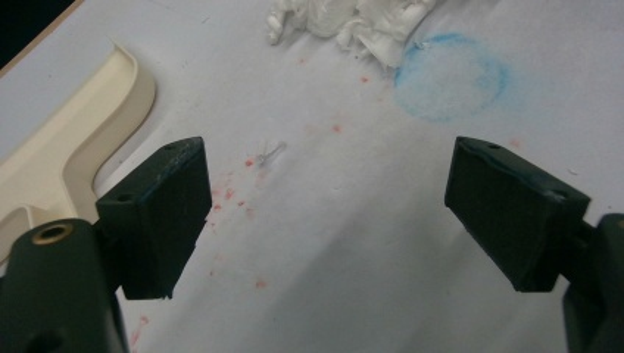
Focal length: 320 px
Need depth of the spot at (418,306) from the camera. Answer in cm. 10.5 centimeters
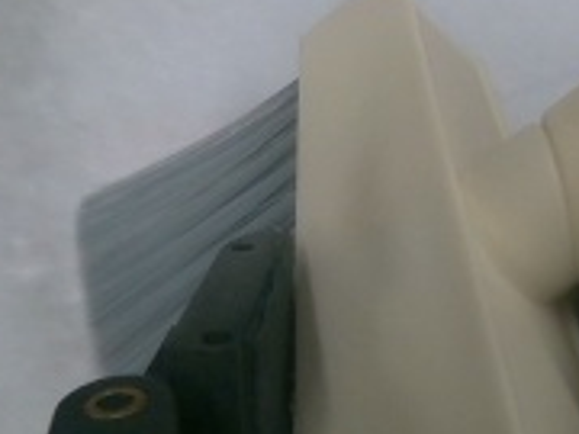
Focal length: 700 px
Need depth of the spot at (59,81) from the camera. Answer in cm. 19.2 centimeters
